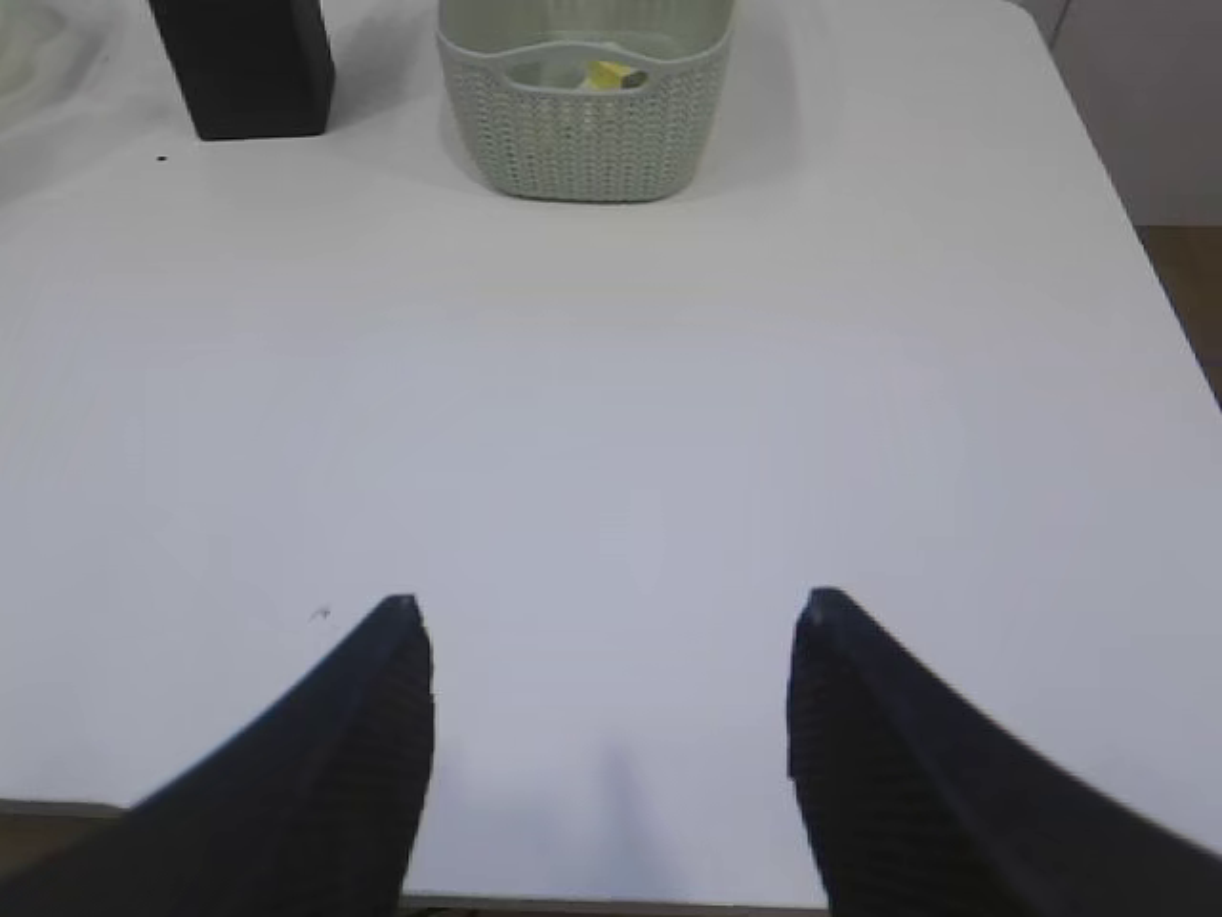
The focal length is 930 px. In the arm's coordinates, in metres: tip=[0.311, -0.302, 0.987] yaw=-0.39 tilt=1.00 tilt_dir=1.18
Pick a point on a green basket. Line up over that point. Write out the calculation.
Green basket: pixel (587, 106)
Going straight down, the gripper lands at: (593, 867)
Offset right in the image ≈ -0.002 m
Offset up in the image ≈ 0.338 m
Image right, in the arm's axes = (cos(yaw), sin(yaw)) = (cos(-0.39), sin(-0.39)) = (0.925, -0.380)
Image up, in the arm's axes = (-sin(yaw), cos(yaw)) = (0.380, 0.925)
Move = offset right × image right + offset up × image up = -0.002 × (0.925, -0.380) + 0.338 × (0.380, 0.925) = (0.127, 0.313) m
New position = tip + move = (0.311, -0.302) + (0.127, 0.313) = (0.438, 0.011) m
Length of the move = √(0.127² + 0.313²) = 0.338 m
Lined up already (within 0.02 m)? 0.338 ≥ 0.02, so no
